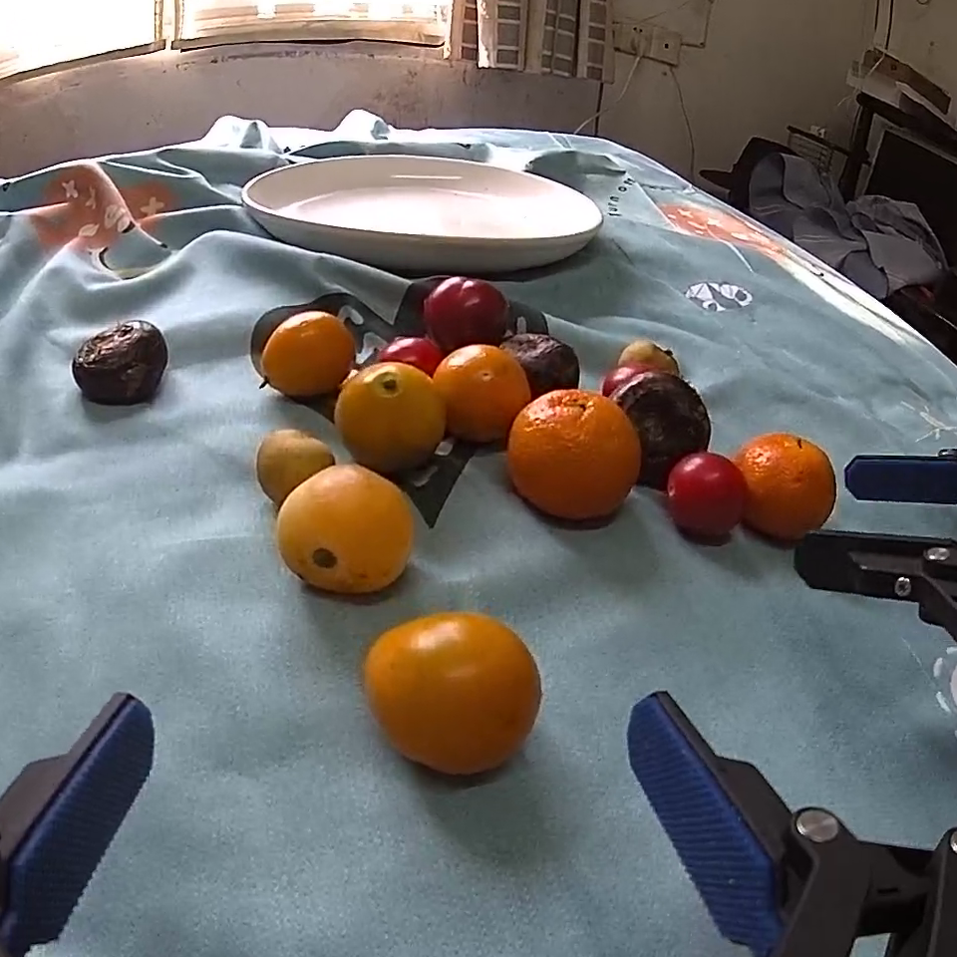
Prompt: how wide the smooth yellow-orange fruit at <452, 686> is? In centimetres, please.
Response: 4 cm.

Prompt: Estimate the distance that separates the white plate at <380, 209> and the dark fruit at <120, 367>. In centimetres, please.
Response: 28 cm.

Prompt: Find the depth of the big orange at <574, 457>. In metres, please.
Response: 0.19 m.

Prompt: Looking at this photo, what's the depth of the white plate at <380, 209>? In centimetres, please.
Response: 43 cm.

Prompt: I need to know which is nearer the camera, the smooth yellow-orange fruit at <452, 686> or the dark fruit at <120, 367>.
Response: The smooth yellow-orange fruit.

